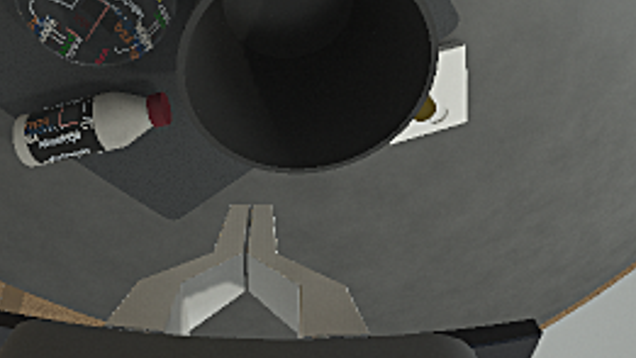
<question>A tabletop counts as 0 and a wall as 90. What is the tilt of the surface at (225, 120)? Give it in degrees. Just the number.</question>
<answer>84</answer>
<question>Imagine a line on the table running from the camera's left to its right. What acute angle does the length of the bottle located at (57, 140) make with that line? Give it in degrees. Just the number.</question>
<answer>6</answer>
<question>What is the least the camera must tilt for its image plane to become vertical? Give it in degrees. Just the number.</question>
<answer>43</answer>
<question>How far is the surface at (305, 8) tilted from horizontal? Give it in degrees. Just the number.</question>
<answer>0</answer>
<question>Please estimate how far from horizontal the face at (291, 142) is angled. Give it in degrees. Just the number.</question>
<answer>84</answer>
